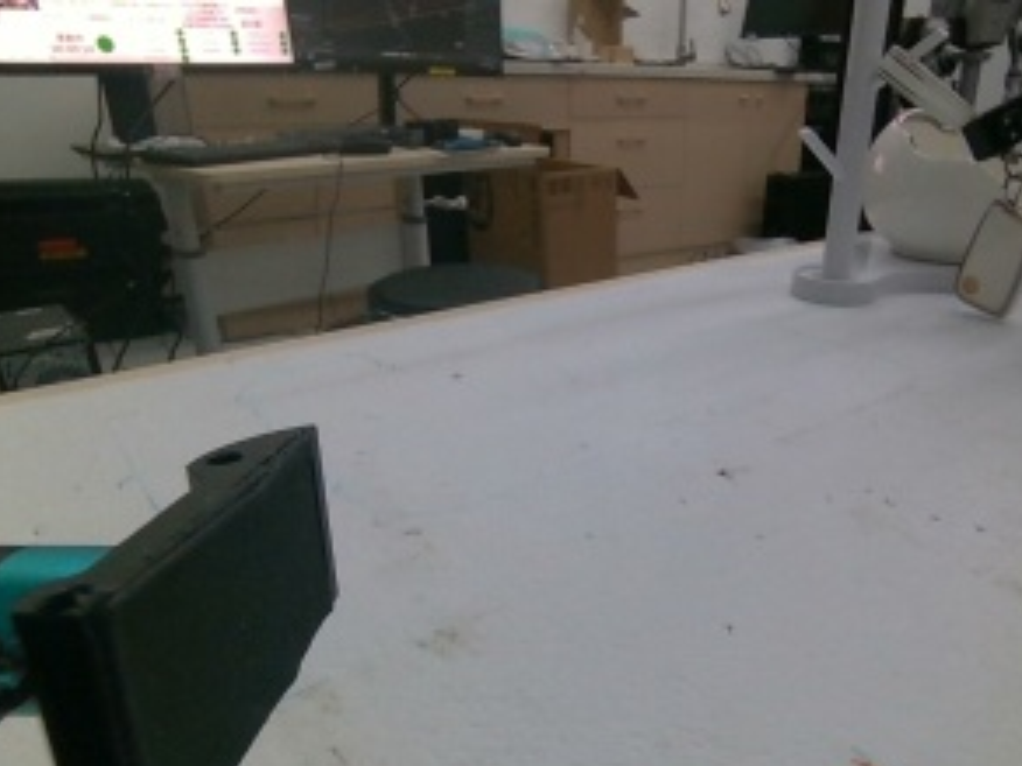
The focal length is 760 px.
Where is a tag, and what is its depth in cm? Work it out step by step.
Position in the image: (1006, 236)
Edges: (975, 307), (1019, 212)
Span in the image = √((1019 - 975)² + (307 - 212)²) = 105 px
Real span ≈ 6.3 cm
Distance = focal length × real span / span in the image = 760 × 6.3 / 105 = 45.6 cm
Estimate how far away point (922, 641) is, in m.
0.20
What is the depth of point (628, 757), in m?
0.17
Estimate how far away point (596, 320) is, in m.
0.47
